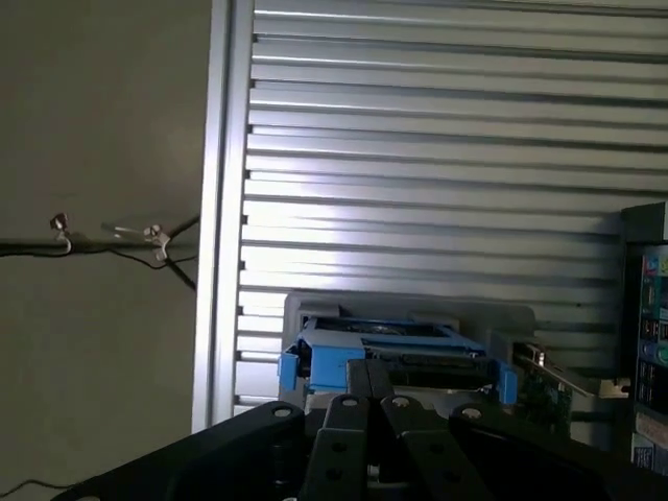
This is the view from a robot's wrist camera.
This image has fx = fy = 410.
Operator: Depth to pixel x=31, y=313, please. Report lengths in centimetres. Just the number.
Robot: 124.9
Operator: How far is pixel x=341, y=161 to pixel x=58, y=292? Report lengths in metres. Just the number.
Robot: 1.238
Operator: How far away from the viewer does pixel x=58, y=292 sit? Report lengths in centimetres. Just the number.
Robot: 124.3
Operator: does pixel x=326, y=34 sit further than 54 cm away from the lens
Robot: no
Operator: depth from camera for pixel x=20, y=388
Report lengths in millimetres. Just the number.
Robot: 1254
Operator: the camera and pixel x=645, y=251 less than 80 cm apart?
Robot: yes
